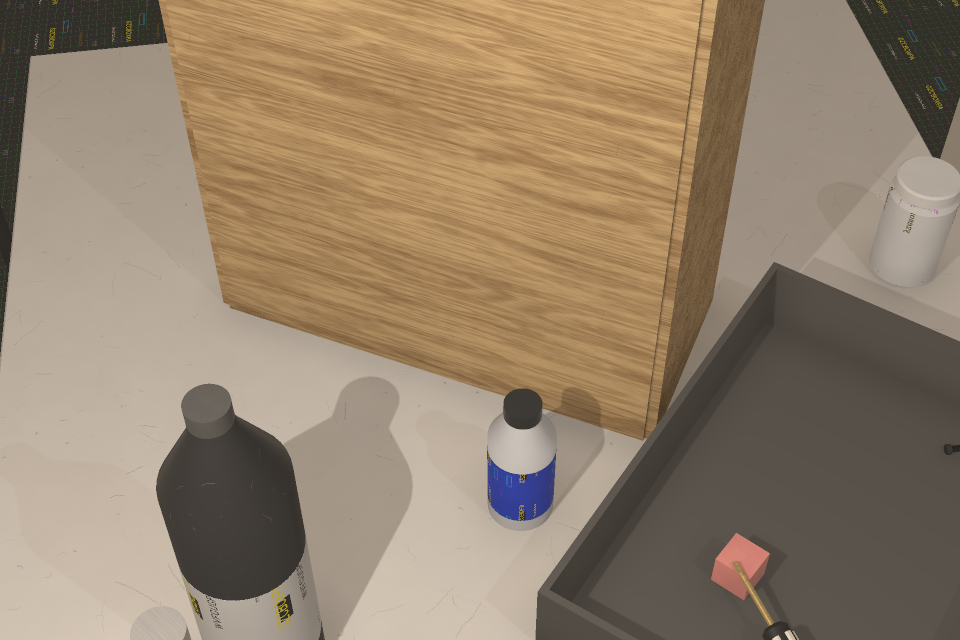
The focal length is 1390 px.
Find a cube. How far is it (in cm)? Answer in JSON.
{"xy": [747, 561], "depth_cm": 108.1}
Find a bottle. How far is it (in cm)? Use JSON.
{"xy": [237, 526], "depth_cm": 86.5}
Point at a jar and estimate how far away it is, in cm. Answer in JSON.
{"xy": [916, 221], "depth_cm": 124.9}
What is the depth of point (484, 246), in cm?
110.3
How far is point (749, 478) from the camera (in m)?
1.170
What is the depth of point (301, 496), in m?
1.164
